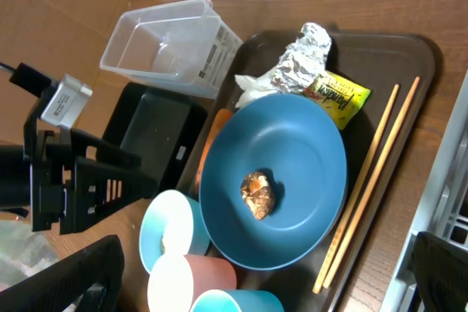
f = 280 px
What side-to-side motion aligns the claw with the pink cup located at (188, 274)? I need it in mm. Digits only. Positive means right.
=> -89
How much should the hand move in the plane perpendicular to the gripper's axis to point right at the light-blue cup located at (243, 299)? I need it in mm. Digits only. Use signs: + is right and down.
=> (-25, 170)
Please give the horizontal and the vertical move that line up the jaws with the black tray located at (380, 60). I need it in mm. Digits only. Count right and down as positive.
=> (128, -36)
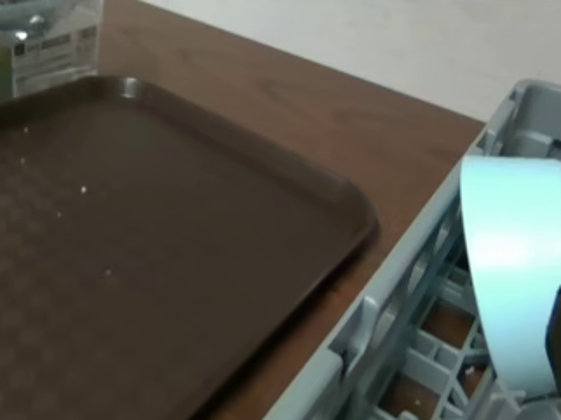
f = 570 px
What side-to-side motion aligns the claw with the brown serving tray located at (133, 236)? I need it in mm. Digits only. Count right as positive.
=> -85
